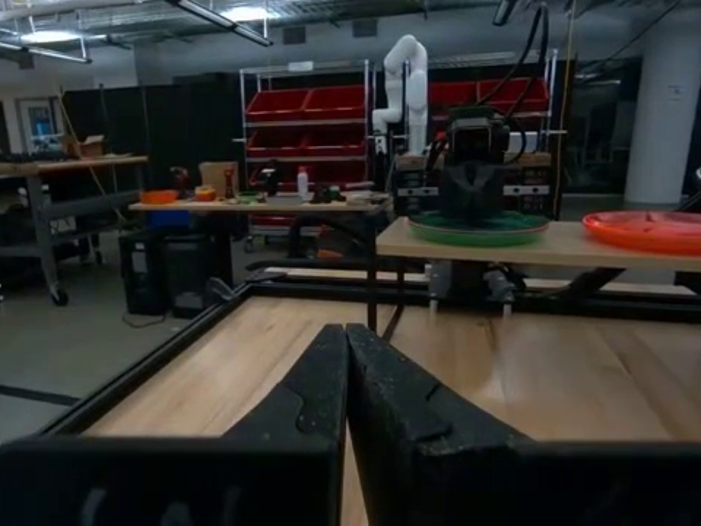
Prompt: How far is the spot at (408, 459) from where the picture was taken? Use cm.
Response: 6.3 cm

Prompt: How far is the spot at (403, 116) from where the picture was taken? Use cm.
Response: 280.1 cm

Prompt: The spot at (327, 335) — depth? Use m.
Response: 0.099 m

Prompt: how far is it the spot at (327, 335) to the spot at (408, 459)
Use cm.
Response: 4.0 cm

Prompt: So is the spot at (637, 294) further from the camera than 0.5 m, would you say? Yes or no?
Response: yes

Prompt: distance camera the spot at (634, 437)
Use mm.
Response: 440 mm

